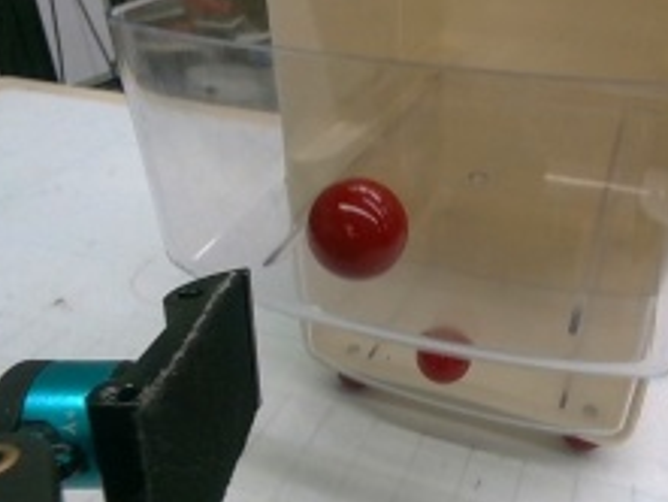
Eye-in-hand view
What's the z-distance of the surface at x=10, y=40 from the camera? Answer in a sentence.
The camera sees the surface at x=10, y=40 at a depth of 1.321 m.
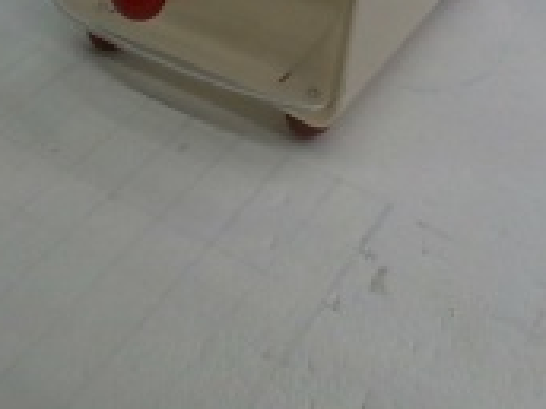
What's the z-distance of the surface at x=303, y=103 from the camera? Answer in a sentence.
The camera sees the surface at x=303, y=103 at a depth of 0.223 m.
